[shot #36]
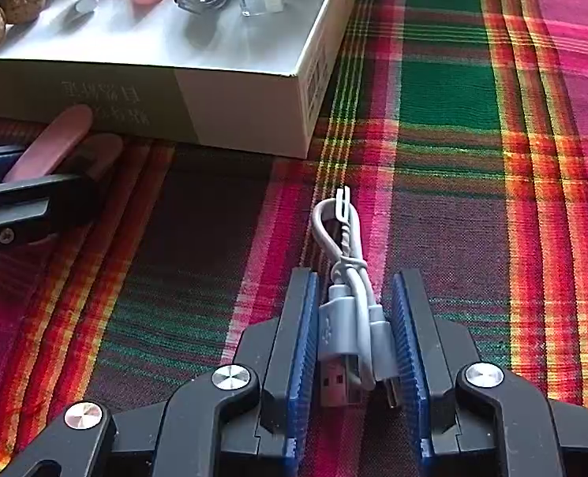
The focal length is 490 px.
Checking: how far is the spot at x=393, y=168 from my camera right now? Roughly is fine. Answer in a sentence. The estimated depth of the spot at x=393, y=168 from the camera is 0.15 meters.
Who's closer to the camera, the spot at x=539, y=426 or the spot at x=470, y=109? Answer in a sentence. From the camera's viewpoint, the closer of the spot at x=539, y=426 and the spot at x=470, y=109 is the spot at x=539, y=426.
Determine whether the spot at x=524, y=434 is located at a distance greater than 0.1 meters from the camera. no
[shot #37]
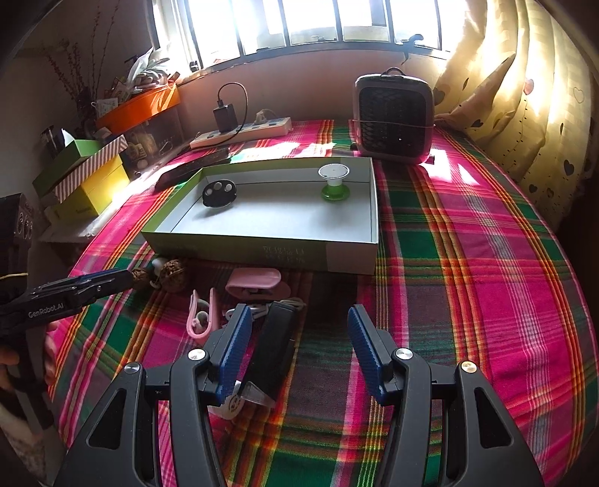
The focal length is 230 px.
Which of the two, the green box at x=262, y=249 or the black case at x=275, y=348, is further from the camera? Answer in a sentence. In this photo, of the green box at x=262, y=249 and the black case at x=275, y=348, the more distant one is the green box.
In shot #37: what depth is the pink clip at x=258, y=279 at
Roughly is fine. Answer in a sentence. The distance from the camera to the pink clip at x=258, y=279 is 0.16 meters.
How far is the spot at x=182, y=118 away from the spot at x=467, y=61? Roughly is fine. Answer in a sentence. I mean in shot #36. Measured in 3D, the distance from the spot at x=182, y=118 to the spot at x=467, y=61 is 0.11 meters.
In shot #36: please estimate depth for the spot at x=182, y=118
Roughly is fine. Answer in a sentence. By my estimate, the spot at x=182, y=118 is 0.15 meters from the camera.
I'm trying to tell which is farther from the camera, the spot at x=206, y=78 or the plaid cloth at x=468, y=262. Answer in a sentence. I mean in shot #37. Of the spot at x=206, y=78 and the plaid cloth at x=468, y=262, the camera is farther from the spot at x=206, y=78.
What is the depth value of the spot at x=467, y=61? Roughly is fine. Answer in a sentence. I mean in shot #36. Along the camera's viewing axis, the spot at x=467, y=61 is 0.18 meters out.
